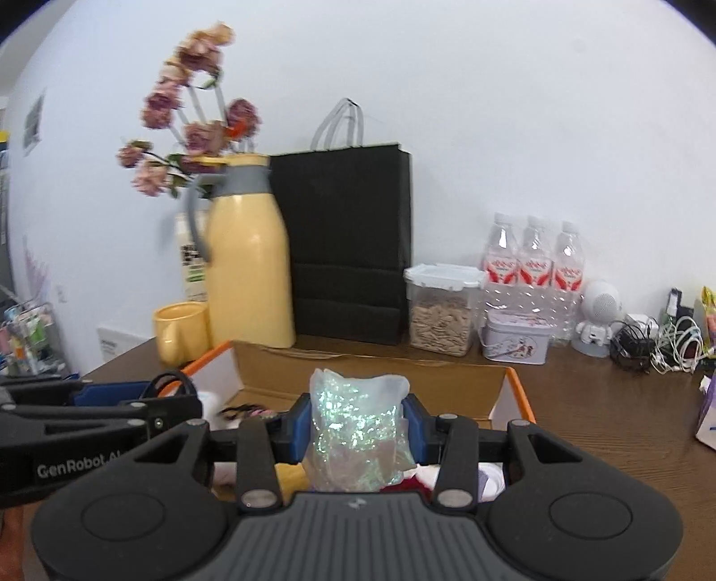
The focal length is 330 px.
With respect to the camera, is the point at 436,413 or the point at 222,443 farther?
the point at 436,413

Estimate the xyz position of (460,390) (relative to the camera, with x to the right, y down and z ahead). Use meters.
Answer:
(0.109, 0.072, 0.340)

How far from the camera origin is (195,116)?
2.103 feet

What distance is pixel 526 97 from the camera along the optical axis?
44.5cm

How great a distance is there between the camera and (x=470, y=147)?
1.689ft

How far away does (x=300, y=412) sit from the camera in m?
0.116

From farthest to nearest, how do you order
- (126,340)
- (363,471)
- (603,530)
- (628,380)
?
(126,340) > (628,380) > (363,471) > (603,530)

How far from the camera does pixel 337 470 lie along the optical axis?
0.390 feet

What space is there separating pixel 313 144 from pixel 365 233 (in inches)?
9.80

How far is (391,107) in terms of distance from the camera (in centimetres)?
52.9

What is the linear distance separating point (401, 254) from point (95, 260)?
113.6 centimetres

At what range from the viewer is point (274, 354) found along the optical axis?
0.378 meters

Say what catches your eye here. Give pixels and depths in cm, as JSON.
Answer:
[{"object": "glittery bag", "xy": [358, 429], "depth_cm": 12.4}]

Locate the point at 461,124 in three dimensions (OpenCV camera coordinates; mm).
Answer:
(185, -357, 504)

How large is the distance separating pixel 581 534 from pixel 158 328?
54.7 cm

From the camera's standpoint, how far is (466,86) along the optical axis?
473mm

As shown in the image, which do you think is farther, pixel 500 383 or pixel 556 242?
pixel 556 242

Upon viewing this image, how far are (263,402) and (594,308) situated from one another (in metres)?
0.551
